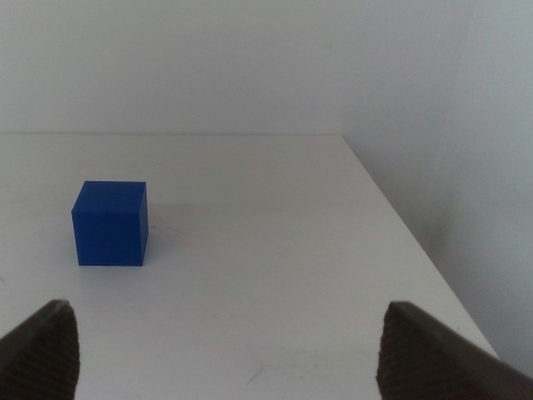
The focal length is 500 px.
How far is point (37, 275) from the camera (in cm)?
39.7
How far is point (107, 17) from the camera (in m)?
0.595
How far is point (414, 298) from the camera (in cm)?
38.1
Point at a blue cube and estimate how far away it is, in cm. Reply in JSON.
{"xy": [110, 211], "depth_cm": 38.2}
